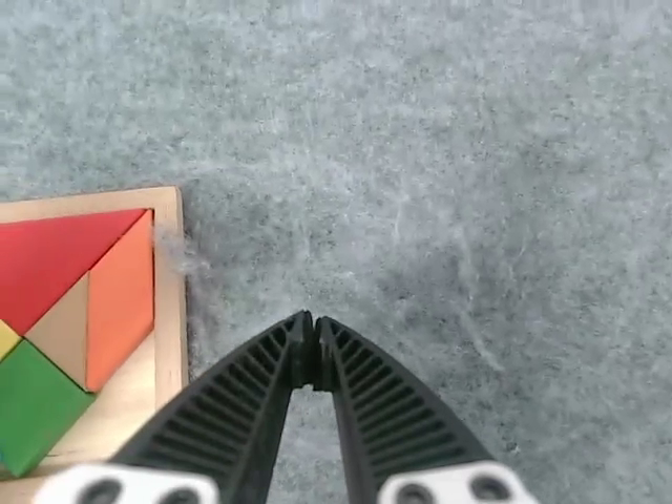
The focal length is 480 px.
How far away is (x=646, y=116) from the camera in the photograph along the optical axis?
0.229m

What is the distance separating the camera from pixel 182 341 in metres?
0.196

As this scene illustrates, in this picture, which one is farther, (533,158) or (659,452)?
(533,158)

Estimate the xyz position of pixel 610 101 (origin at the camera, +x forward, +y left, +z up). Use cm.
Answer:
(23.2, -13.5, 7.1)

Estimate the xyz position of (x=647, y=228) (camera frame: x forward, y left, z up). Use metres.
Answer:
(0.212, -0.140, 0.008)

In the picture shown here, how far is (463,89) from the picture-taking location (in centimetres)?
23.5

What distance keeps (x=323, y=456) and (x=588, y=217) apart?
0.153 m

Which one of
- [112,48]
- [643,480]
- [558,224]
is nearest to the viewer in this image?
[643,480]

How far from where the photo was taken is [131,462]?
0.255ft

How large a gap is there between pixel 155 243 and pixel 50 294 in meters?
0.047

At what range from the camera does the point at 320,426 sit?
7.41 inches

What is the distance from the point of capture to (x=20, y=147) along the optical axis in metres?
0.229

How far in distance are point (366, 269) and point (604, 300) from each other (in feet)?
0.330

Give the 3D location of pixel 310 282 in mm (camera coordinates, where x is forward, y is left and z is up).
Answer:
(206, 9, -15)

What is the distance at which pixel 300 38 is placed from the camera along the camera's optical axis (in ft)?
0.806

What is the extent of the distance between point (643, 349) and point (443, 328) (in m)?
0.082

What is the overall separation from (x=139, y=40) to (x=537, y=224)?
0.216 metres

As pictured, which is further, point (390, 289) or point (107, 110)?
point (107, 110)

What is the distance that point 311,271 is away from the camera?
0.208 meters

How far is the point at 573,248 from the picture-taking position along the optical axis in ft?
0.687

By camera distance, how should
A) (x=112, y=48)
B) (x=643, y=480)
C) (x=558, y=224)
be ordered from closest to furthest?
(x=643, y=480) < (x=558, y=224) < (x=112, y=48)
